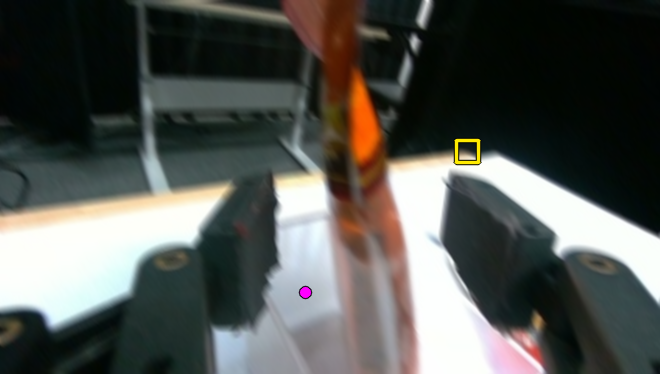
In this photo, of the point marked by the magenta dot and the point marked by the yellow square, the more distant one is the point marked by the yellow square.
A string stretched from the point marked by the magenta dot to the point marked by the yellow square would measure 4.7 feet.
